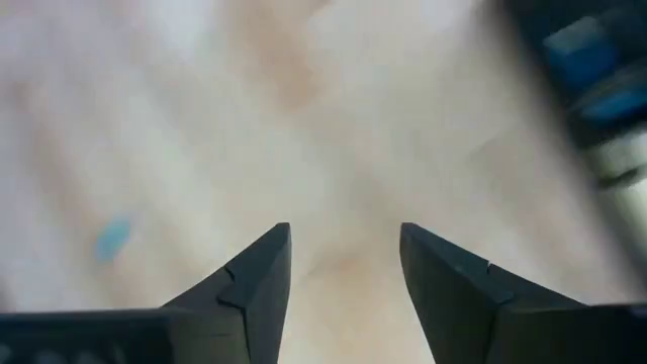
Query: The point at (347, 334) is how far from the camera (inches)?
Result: Around 7.7 in.
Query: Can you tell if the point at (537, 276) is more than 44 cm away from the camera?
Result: No.
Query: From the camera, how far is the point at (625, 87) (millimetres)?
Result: Around 180 mm.
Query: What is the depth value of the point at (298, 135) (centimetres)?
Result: Around 20.6 cm.
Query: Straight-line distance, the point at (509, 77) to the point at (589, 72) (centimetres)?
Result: Around 4.2 cm.
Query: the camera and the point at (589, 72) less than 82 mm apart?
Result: No.
